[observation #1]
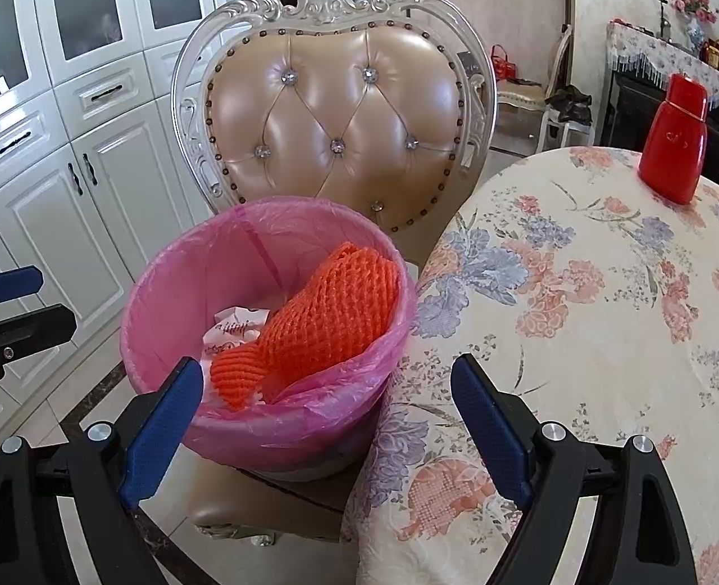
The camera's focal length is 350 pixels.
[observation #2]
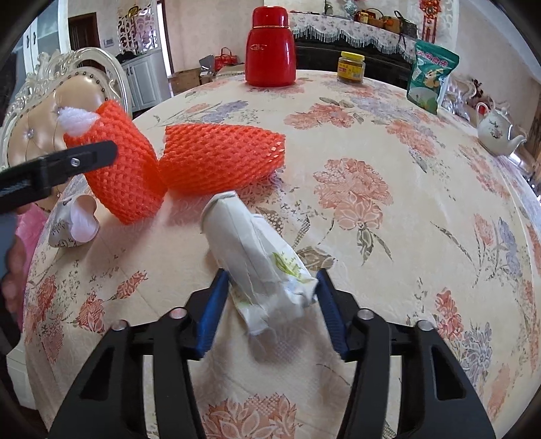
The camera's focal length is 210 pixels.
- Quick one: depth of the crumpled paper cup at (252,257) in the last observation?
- 4.3 in.
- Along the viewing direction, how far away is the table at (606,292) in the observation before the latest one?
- 11.6 in.
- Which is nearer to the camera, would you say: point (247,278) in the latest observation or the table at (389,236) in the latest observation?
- Point (247,278) in the latest observation.
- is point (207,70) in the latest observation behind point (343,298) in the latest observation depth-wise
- Yes.
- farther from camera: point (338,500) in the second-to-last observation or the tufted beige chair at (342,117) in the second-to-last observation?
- The tufted beige chair at (342,117) in the second-to-last observation.
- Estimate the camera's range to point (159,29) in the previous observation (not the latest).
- 34.0 in.
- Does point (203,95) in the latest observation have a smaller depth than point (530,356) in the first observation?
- No.
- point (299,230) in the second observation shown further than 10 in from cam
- No.
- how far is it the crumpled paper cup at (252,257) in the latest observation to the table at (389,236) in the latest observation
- 5.3 in.
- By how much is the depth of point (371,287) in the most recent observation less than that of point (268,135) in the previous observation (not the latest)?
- 14.1 in.
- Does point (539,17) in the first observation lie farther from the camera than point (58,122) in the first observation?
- Yes.
